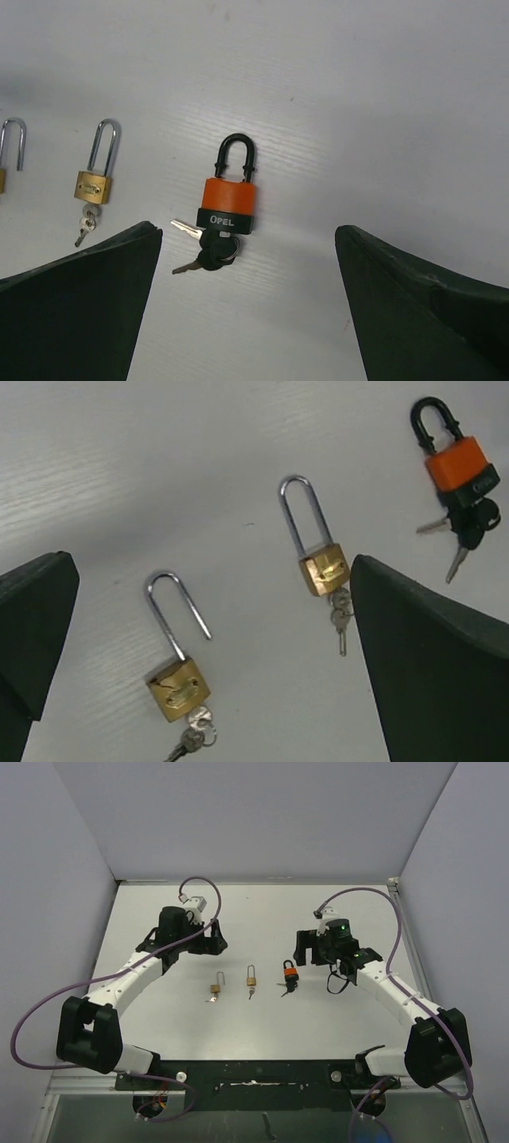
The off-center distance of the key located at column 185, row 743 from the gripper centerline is 2.0 cm to the left.
